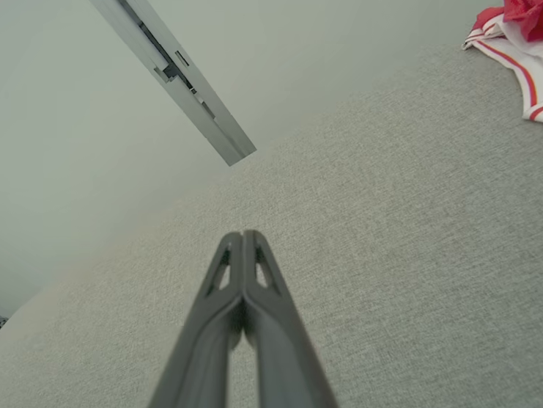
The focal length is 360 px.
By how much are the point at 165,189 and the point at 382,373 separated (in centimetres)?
75.1

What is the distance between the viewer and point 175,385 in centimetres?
5.9

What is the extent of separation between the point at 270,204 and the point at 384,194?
111mm

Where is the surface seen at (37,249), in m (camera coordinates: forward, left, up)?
(0.955, 0.662, -0.130)

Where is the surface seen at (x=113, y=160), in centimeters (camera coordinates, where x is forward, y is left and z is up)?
(81.0, 36.6, 10.1)

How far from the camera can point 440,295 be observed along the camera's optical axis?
206 mm

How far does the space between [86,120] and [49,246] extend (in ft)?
1.390

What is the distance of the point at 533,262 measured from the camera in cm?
19.3

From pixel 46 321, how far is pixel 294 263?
1.337 feet

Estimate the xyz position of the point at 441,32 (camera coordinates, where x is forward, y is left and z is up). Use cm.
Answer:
(69.6, -30.7, 31.1)

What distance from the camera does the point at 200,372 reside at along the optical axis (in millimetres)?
62

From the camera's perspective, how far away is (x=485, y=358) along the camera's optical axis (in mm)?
176

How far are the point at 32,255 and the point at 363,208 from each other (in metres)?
1.024

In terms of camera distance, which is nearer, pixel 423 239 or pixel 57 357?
pixel 423 239

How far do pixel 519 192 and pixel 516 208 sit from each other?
1.2 cm

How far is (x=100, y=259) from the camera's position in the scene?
52.3cm

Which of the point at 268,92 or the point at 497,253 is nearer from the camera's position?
the point at 497,253

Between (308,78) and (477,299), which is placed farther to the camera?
(308,78)

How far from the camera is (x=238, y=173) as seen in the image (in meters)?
0.465

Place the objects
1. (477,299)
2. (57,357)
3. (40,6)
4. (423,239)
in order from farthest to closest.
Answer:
(40,6)
(57,357)
(423,239)
(477,299)

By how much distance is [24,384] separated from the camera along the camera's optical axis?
387mm

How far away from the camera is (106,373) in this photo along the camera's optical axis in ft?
1.021

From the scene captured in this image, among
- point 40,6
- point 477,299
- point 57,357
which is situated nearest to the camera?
point 477,299
